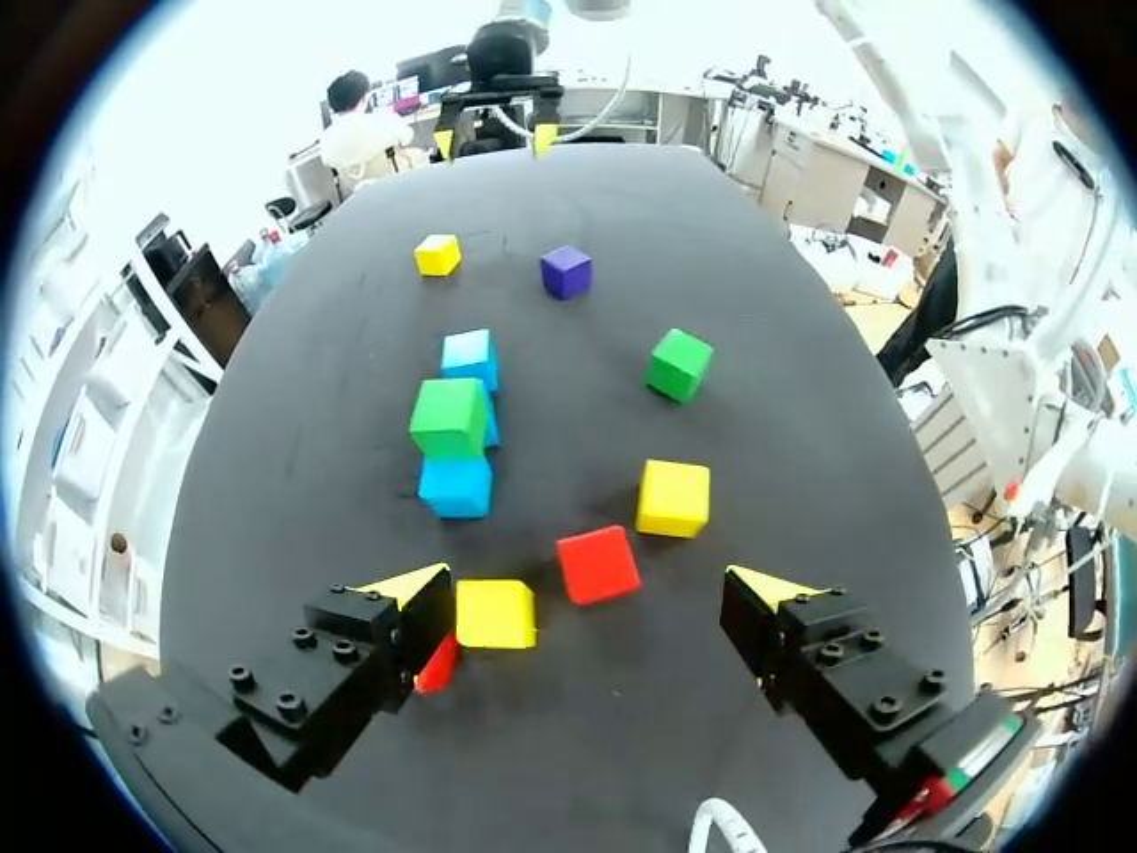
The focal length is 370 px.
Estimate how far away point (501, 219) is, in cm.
37.9
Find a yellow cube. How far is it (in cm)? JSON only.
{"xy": [494, 613], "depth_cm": 14.5}
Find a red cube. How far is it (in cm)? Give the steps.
Location: (599, 566)
Opposite edges: (561, 576), (633, 556)
Size in pixels = √((633 - 561)² + (576 - 556)²) = 75 px
True size ≈ 3.3 cm
Depth = focal length × true size / size in pixels = 370 × 3.3 / 75 = 16.3 cm
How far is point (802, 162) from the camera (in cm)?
122.5
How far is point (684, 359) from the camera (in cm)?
22.0
